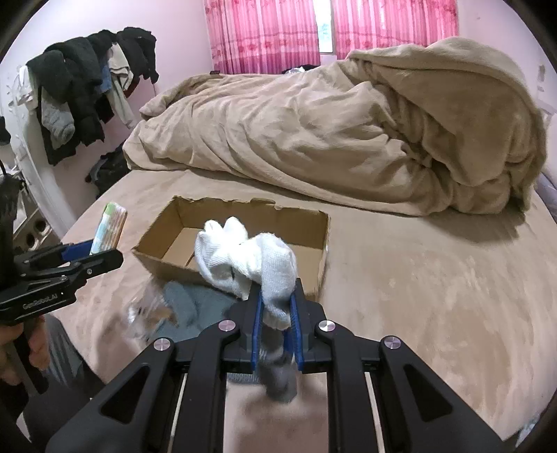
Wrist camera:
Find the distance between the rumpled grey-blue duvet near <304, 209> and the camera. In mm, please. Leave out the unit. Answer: Not in this picture.
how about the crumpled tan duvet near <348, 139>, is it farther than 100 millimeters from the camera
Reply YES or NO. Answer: YES.
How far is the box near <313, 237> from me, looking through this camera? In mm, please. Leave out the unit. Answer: 301
